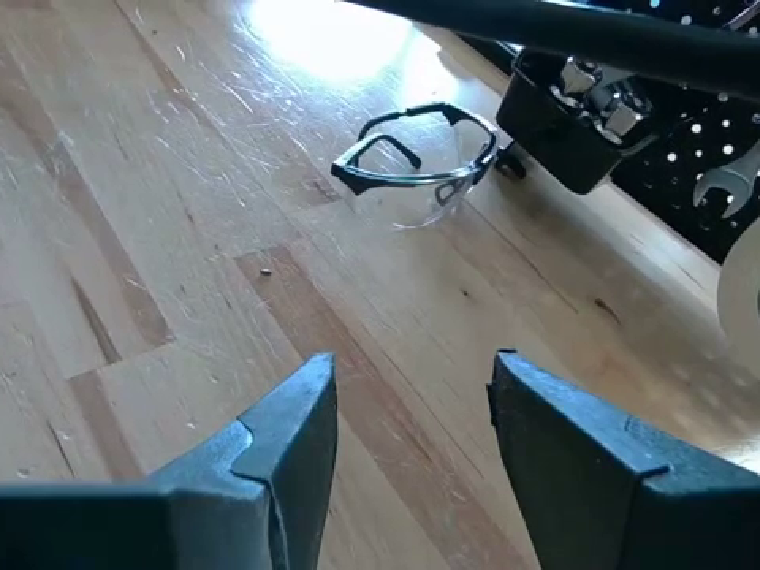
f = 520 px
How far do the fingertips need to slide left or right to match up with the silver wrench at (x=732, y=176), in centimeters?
20.1 centimeters right
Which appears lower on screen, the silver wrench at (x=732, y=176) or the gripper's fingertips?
the gripper's fingertips
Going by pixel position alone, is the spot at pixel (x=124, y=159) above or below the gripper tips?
above
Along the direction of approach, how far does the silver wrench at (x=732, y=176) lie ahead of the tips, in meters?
0.206 meters
